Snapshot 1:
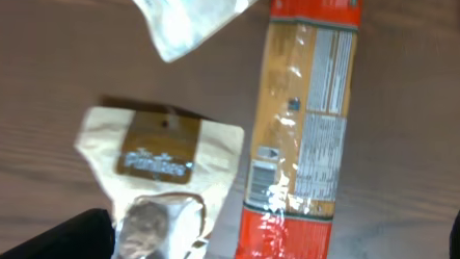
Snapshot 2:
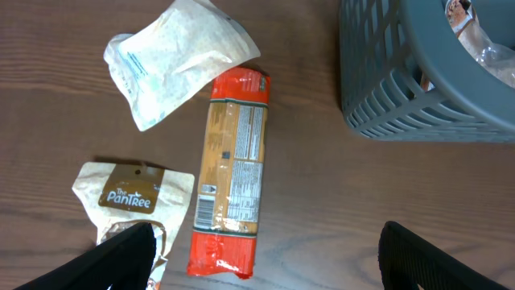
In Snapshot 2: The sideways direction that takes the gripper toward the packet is left.
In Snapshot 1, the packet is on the right.
